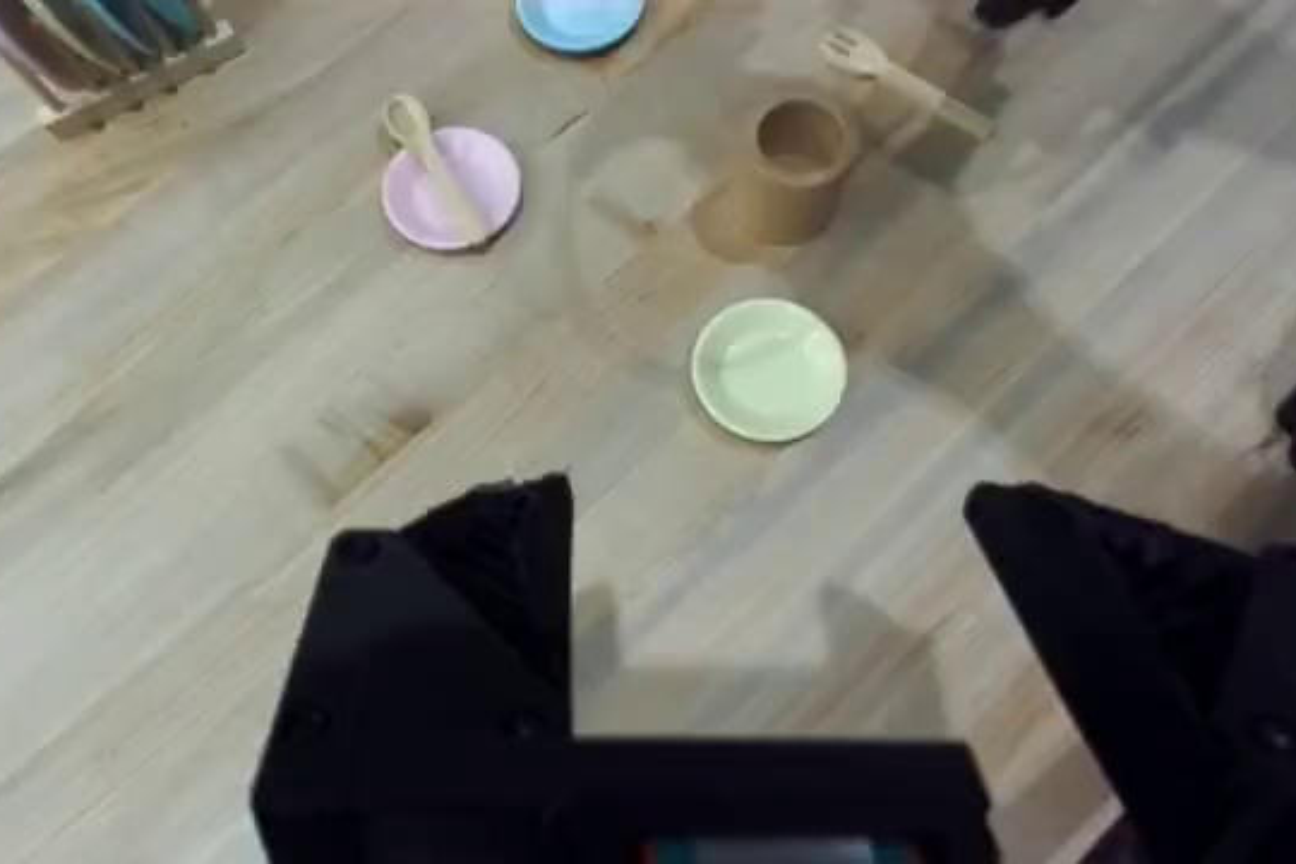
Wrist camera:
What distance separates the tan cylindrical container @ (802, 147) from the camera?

Approx. 18.5in

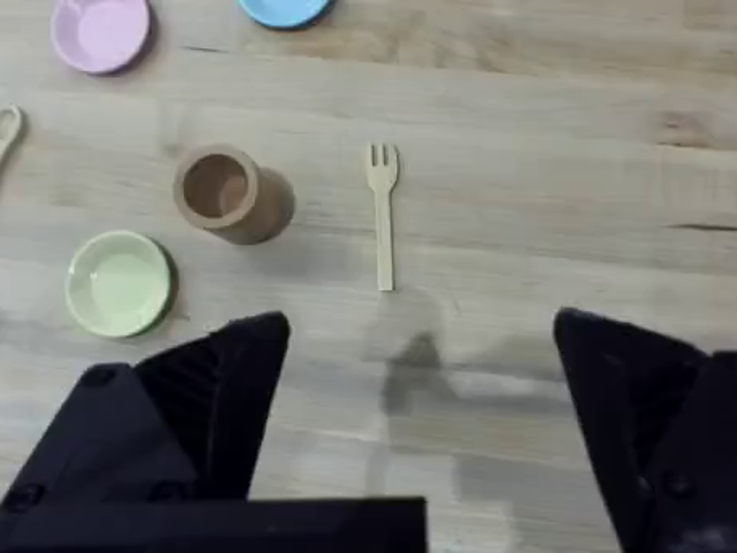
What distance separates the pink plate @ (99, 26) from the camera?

Approx. 18.3in

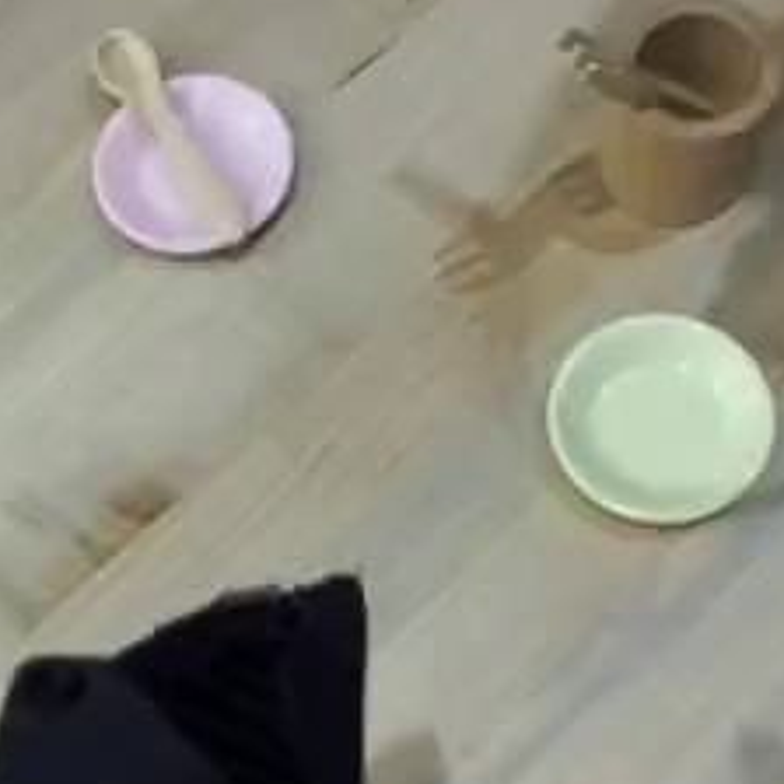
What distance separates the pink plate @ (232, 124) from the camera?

Approx. 19.9in

